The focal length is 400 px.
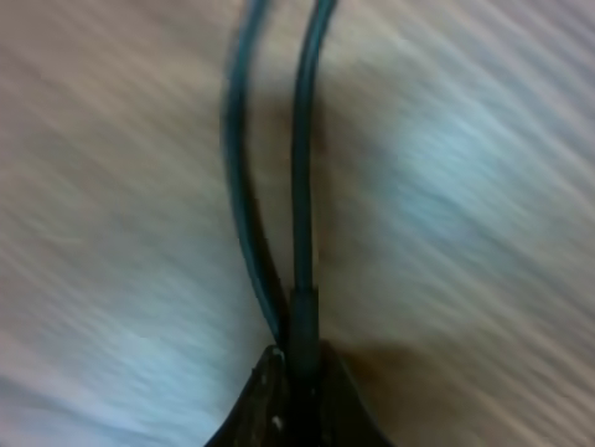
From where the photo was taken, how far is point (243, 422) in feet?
0.20

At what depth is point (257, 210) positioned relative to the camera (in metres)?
0.10

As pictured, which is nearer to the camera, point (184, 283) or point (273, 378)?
point (273, 378)

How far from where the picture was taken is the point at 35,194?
0.323 feet

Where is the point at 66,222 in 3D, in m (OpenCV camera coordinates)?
(-0.056, 0.000, 0.099)

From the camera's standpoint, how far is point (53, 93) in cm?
9.5

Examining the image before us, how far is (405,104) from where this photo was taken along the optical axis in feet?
0.29

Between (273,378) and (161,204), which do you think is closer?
(273,378)

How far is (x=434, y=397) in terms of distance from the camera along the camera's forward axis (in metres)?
0.10

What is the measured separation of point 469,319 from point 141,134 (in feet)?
0.29

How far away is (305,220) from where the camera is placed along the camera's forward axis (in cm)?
9.4

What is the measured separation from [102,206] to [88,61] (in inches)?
1.31

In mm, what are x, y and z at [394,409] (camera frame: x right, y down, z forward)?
(24, 46, 99)

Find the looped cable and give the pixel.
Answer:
[304,186]

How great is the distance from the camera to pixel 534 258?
92 mm

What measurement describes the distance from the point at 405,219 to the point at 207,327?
55mm

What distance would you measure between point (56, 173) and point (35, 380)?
0.175 ft
